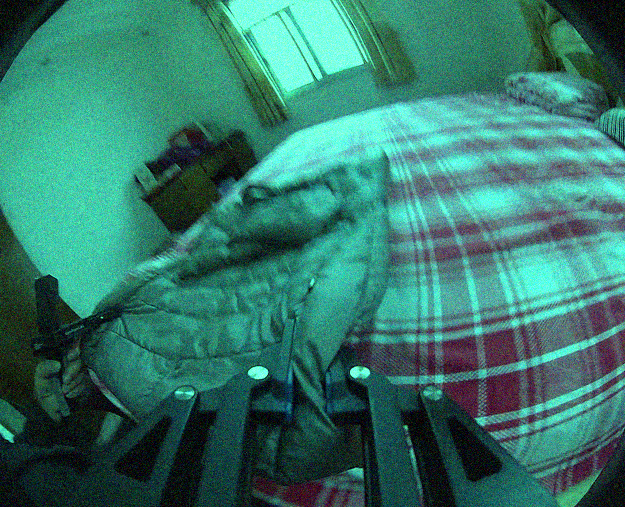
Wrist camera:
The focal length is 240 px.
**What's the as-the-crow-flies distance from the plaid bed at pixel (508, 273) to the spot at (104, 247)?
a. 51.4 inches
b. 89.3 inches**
b

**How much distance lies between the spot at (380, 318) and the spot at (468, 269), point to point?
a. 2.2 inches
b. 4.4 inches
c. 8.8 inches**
b

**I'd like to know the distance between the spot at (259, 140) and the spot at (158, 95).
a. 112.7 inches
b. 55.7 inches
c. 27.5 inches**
b

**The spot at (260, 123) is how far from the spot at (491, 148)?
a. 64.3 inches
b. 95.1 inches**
b

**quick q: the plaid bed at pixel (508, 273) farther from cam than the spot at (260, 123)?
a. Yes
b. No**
b

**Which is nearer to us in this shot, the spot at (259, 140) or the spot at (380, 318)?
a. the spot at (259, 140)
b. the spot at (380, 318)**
b

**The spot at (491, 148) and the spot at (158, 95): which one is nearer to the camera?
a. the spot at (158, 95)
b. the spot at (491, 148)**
b

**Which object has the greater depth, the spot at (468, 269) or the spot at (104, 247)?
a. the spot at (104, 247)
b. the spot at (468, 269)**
a

